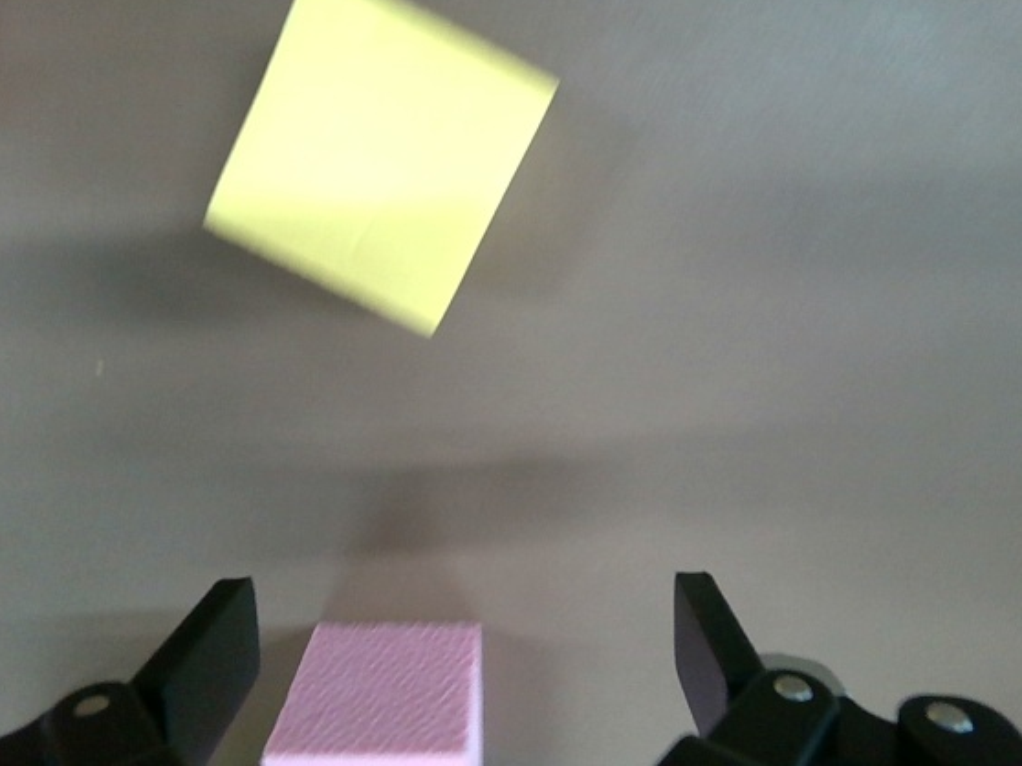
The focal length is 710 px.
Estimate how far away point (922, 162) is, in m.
0.215
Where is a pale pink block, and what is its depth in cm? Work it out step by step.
Position in the image: (381, 693)
Edge pixels: (290, 694), (480, 694)
Size in the image = 480 − 290 = 190 px
Actual size ≈ 5.8 cm
Distance from the camera = focal length × actual size ÷ size in the image = 710 × 5.8 ÷ 190 = 21.7 cm
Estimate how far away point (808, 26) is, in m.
0.206
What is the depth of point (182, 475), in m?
0.243
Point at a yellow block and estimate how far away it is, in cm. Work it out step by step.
Position in the image: (389, 129)
Edge pixels: (260, 89), (496, 207)
Size in the image = √((496 − 260)² + (207 − 89)²) = 264 px
Actual size ≈ 5.8 cm
Distance from the camera = focal length × actual size ÷ size in the image = 710 × 5.8 ÷ 264 = 15.6 cm
